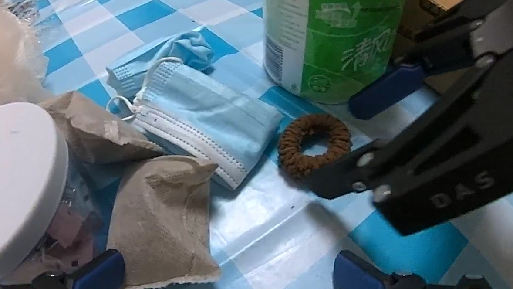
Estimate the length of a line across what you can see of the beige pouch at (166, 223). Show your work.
Real span ≈ 4.9 cm
Edges: (110, 226), (208, 222)
Apparent span = √((208 − 110)² + (226 − 222)²) = 98 px
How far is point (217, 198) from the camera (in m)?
0.180
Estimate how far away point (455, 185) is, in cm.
7.5
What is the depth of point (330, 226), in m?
0.164
